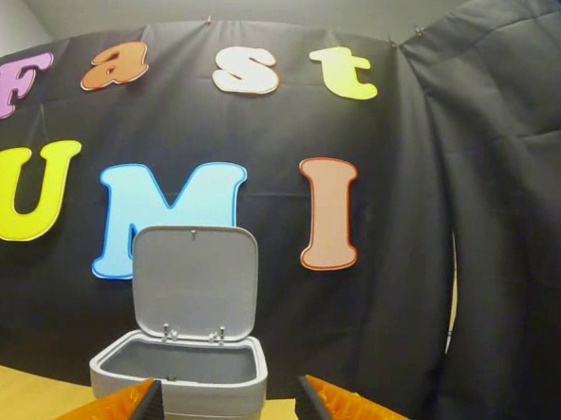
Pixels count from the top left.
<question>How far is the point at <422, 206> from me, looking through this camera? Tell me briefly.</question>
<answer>It's roughly 752mm from the lens.</answer>
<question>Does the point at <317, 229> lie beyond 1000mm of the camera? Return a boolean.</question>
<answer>False</answer>
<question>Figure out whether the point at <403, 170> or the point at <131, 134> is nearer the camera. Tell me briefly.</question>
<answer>The point at <131, 134>, I think.</answer>
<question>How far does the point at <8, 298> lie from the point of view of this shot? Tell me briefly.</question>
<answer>Estimated at 502mm.</answer>
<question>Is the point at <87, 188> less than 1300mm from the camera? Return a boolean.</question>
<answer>True</answer>
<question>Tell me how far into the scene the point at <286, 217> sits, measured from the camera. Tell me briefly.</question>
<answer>Estimated at 690mm.</answer>
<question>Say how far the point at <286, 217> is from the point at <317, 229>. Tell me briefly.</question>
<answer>That's roughly 82mm.</answer>
